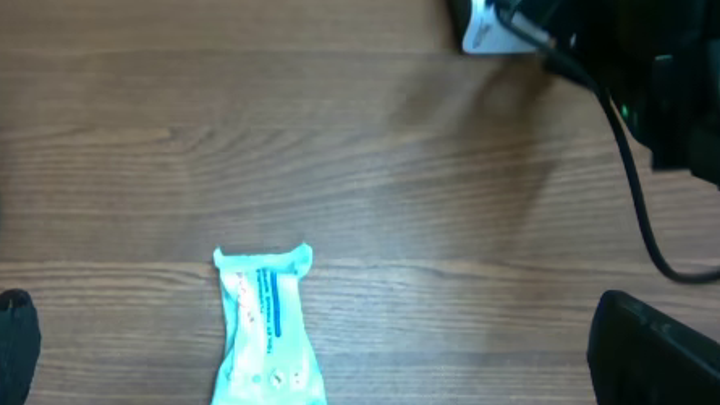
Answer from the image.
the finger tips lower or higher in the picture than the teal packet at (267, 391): higher
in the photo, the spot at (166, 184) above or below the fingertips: above
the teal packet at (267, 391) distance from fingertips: 308 millimeters
